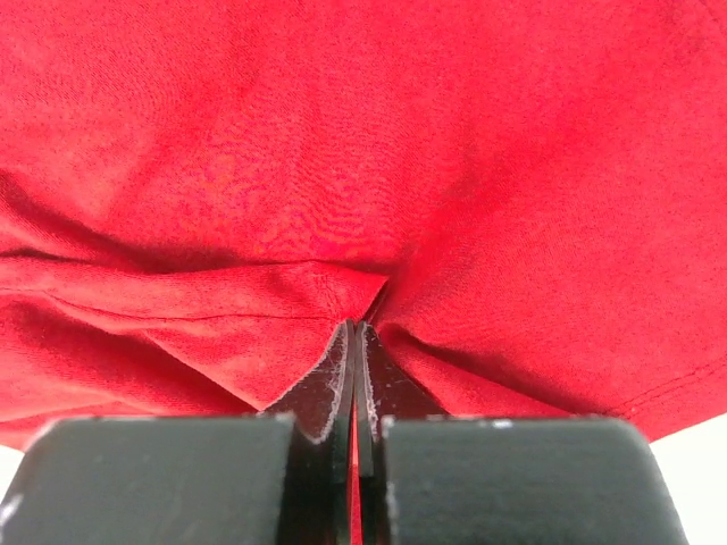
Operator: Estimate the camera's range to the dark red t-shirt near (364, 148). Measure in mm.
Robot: 140
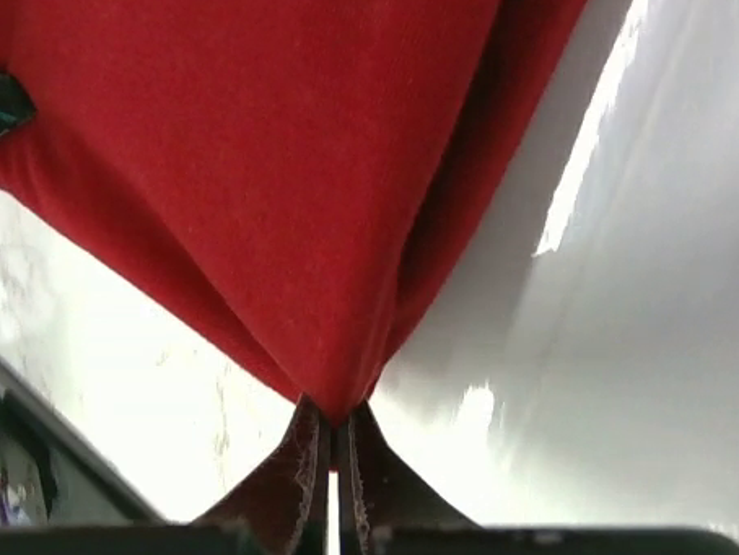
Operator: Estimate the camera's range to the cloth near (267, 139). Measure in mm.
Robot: 145
